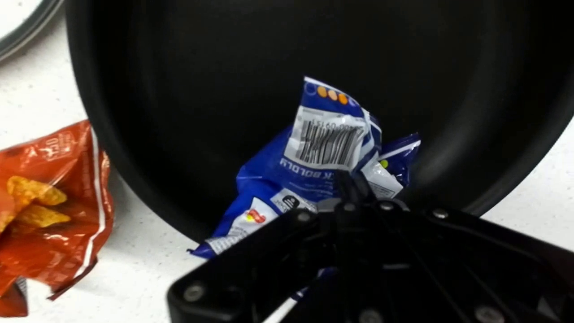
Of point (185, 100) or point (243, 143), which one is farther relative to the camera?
point (243, 143)

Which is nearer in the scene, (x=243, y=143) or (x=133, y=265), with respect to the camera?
(x=243, y=143)

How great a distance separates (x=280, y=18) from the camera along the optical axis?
206 mm

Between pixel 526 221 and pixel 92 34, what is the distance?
1.289 ft

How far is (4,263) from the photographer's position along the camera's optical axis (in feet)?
0.678

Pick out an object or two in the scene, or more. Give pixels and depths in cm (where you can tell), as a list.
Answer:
- dark pan [215,58]: 21.2 cm
- blue bag [269,175]

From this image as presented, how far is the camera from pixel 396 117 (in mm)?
245

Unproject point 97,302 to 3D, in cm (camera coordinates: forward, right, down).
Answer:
(31.0, -18.2, 13.7)

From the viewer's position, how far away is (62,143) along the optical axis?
0.708ft

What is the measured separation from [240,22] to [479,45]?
0.532 ft

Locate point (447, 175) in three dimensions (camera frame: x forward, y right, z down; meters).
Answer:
(0.251, 0.121, 0.013)

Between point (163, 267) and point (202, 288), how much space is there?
0.242m

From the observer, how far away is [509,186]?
0.715 feet

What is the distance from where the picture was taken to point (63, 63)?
208 mm

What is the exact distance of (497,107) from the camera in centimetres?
23.3

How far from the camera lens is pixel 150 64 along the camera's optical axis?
200mm

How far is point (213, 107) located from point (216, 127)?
0.015 meters
